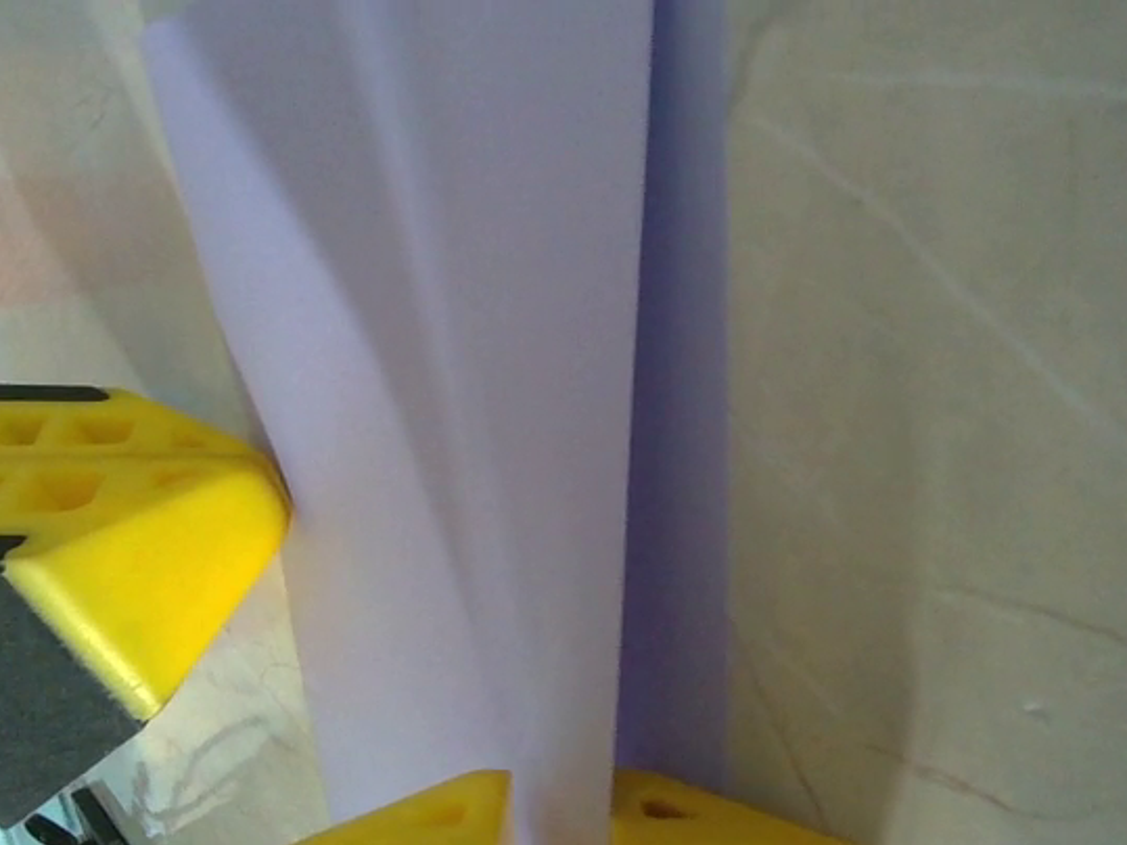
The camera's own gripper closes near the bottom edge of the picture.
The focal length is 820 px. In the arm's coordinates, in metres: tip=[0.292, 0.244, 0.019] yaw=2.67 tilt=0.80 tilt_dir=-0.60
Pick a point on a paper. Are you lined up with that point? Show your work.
Paper: pixel (410, 176)
Where the gripper would land if lowered straight down: (572, 800)
Offset right in the image ~ -0.024 m
Offset up in the image ~ 0.067 m
Image right, in the arm's axes = (cos(yaw), sin(yaw)) = (cos(2.67), sin(2.67)) = (-0.891, 0.454)
Image up, in the arm's axes = (-sin(yaw), cos(yaw)) = (-0.454, -0.891)
Move = offset right * image right + offset up * image up = -0.024 * (-0.891, 0.454) + 0.067 * (-0.454, -0.891) = (-0.009, -0.071) m
Target = tip + move = (0.292, 0.244) + (-0.009, -0.071) = (0.283, 0.173) m
Length of the move = sqrt((-0.009)**2 + (-0.071)**2) = 0.072 m
Lined up (within 0.02 m)? 0.072 >= 0.02, so no
